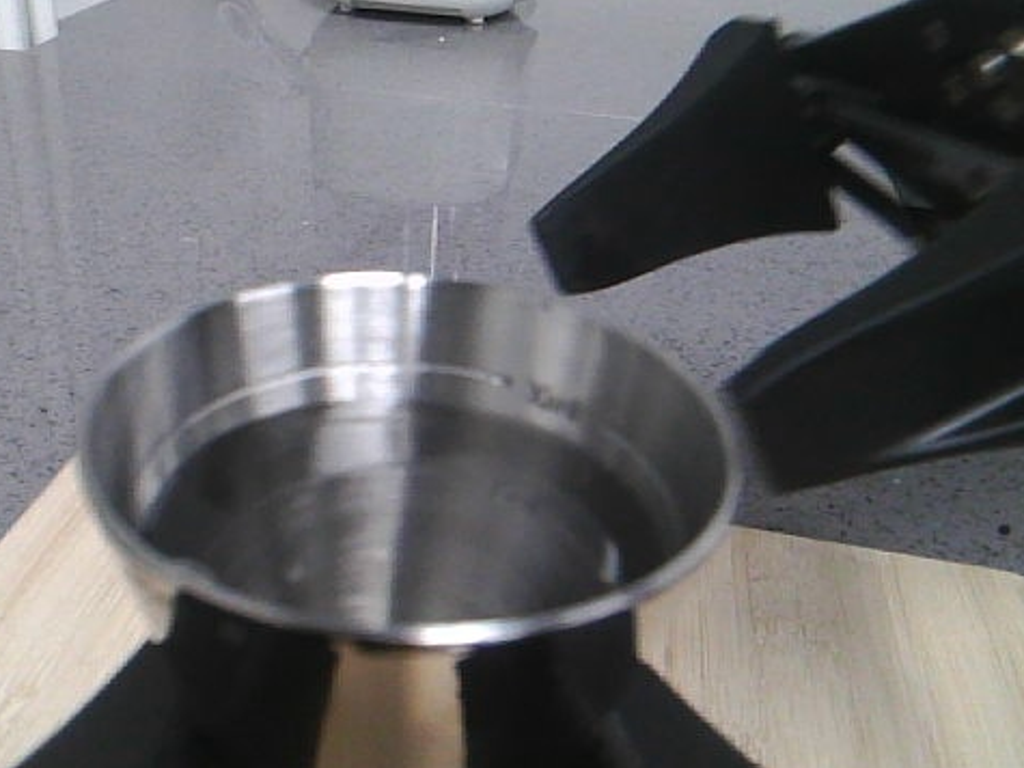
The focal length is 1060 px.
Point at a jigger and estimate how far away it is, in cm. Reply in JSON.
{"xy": [393, 499], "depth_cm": 10.1}
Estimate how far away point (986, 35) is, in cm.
20.6
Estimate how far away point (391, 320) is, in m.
0.10
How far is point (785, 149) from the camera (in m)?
0.25
